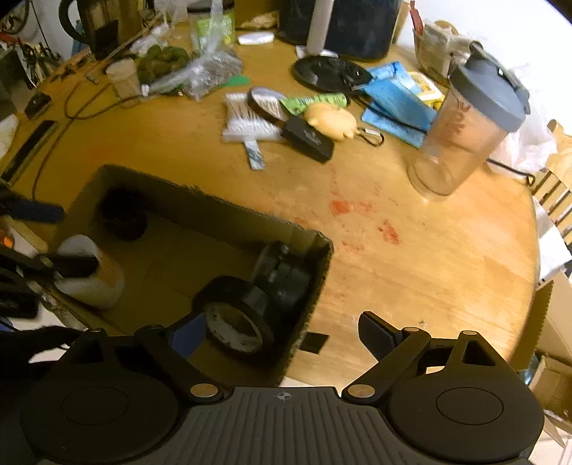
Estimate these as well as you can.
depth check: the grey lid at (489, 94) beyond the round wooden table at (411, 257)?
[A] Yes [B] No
B

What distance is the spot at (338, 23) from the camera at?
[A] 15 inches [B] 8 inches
A

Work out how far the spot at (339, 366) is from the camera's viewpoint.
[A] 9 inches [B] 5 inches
A

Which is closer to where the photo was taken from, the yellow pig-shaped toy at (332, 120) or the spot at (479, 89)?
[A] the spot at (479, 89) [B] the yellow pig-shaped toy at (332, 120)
A

